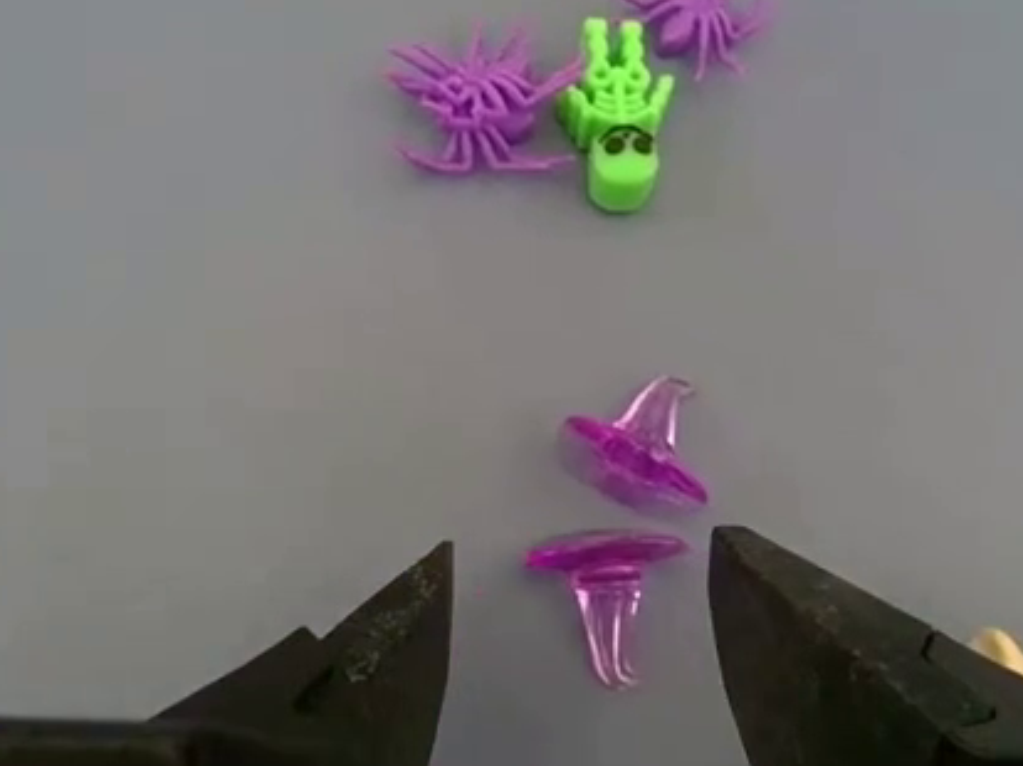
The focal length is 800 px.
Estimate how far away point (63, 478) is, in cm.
11.7
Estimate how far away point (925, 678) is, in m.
0.065
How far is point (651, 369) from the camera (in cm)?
13.1
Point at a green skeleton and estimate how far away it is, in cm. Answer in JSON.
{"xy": [611, 112], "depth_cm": 13.5}
